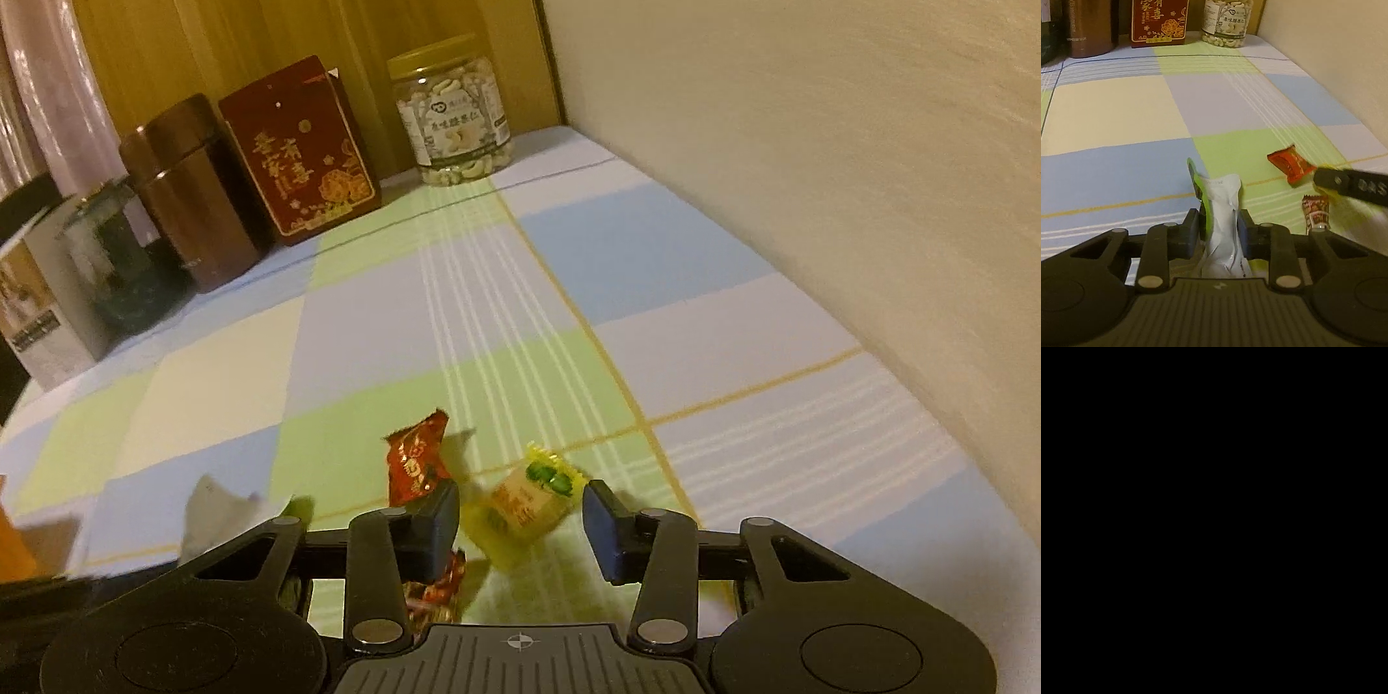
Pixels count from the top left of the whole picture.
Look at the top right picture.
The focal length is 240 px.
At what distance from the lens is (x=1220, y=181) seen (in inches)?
7.69

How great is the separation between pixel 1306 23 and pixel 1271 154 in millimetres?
357

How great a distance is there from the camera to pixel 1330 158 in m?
0.264

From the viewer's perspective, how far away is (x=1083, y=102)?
0.861 ft

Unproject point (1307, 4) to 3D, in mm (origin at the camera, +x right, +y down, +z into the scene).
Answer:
(194, -348, 369)

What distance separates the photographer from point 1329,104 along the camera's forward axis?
356 millimetres

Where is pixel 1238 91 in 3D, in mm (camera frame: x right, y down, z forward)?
(34, -119, 326)

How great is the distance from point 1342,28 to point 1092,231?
0.473 meters

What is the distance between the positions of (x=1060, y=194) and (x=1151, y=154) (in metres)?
0.098

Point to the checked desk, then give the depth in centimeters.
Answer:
(1115, 115), 25.4 centimeters

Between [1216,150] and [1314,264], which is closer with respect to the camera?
[1314,264]

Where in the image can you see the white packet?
[1223, 210]

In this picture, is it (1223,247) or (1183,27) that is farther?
(1183,27)

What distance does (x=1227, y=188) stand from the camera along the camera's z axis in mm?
188

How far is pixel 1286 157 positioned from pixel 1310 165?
27 mm

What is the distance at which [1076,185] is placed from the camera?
0.187 meters

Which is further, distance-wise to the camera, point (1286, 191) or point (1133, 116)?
point (1133, 116)

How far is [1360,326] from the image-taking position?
39 millimetres

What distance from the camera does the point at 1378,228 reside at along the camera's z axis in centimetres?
20.3
